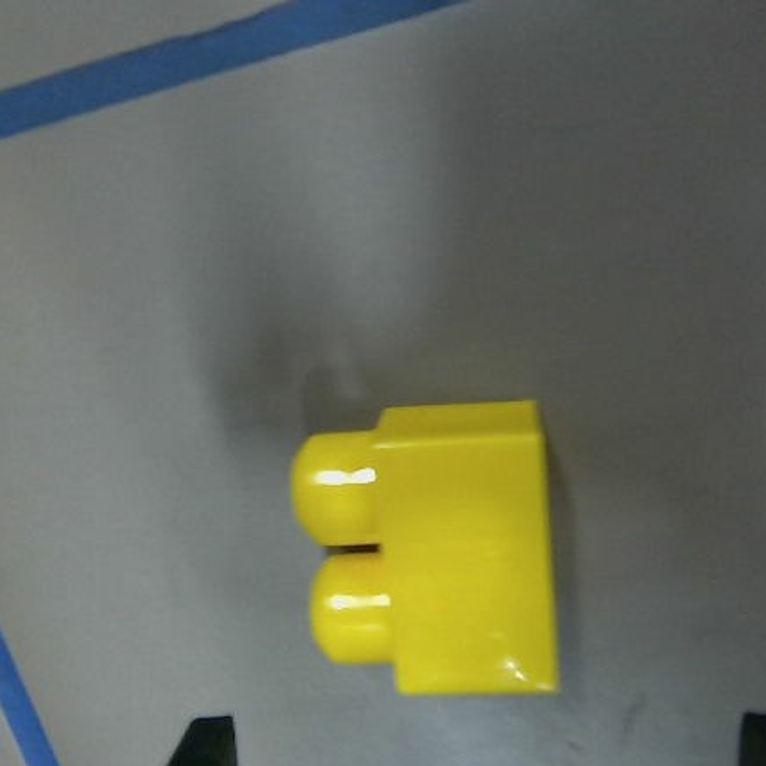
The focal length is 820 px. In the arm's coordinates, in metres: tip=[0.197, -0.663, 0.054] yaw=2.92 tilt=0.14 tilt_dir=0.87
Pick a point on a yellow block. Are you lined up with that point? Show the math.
Yellow block: at (445, 599)
Going straight down, the gripper lands at: (491, 658)
Gap right in the image ≈ -0.010 m
Gap up in the image ≈ 0.014 m
Image right, in the arm's axes = (cos(yaw), sin(yaw)) = (cos(2.92), sin(2.92)) = (-0.976, 0.220)
Image up, in the arm's axes = (-sin(yaw), cos(yaw)) = (-0.220, -0.976)
Move = gap right × image right + gap up × image up = -0.010 × (-0.976, 0.220) + 0.014 × (-0.220, -0.976) = (0.007, -0.016) m
Target = tip + move = (0.197, -0.663) + (0.007, -0.016) = (0.204, -0.679) m
Length of the move = √(0.007² + (-0.016)²) = 0.017 m
Lined up (within 0.02 m)? 0.017 < 0.02, so yes
